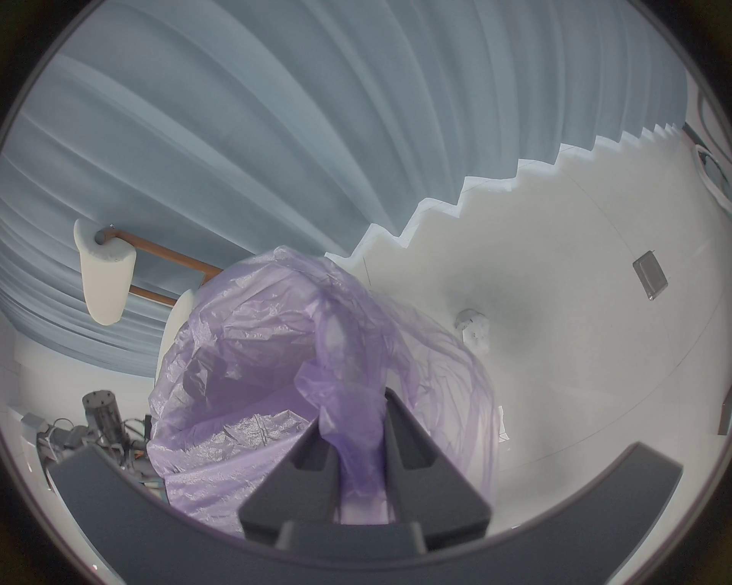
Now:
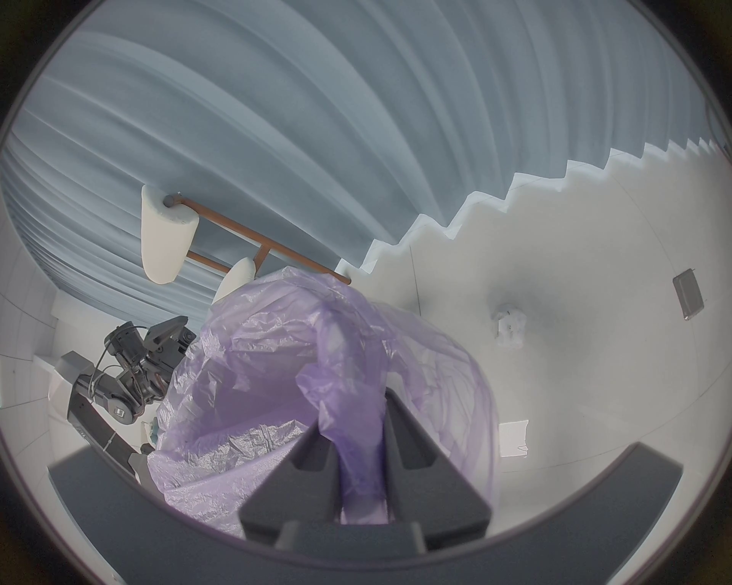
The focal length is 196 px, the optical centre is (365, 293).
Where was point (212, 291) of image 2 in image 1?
[162, 323]
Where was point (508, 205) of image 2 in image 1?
[460, 209]
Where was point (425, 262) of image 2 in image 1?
[381, 274]
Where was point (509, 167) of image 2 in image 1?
[459, 171]
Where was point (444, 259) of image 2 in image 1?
[400, 270]
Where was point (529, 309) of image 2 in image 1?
[491, 312]
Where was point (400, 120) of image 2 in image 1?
[344, 129]
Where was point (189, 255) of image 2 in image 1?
[132, 290]
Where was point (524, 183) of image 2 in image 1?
[474, 186]
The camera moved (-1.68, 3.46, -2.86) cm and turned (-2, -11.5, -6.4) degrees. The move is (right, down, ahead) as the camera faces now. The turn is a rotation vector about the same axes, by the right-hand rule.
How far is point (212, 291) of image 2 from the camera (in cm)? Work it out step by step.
Same point in image 1: (162, 323)
Lens distortion: too large to triangulate
Estimated depth ≈ 100.9 cm
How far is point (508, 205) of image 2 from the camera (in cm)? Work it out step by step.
Same point in image 1: (460, 209)
Lens distortion: too large to triangulate
Estimated depth ≈ 53.0 cm
